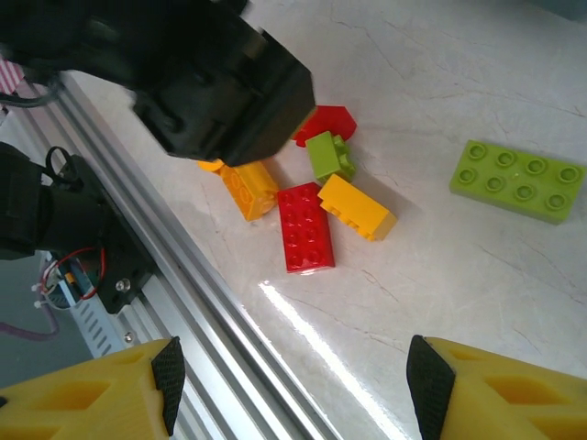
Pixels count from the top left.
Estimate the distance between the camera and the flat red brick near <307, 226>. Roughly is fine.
Roughly 263 mm.
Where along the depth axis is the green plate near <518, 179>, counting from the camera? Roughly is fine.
Looks like 209 mm.
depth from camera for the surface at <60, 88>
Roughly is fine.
Roughly 485 mm from the viewpoint.
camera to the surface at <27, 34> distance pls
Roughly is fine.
That's 105 mm.
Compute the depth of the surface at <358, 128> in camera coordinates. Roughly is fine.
I'd say 280 mm.
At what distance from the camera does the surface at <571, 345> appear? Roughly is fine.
About 200 mm.
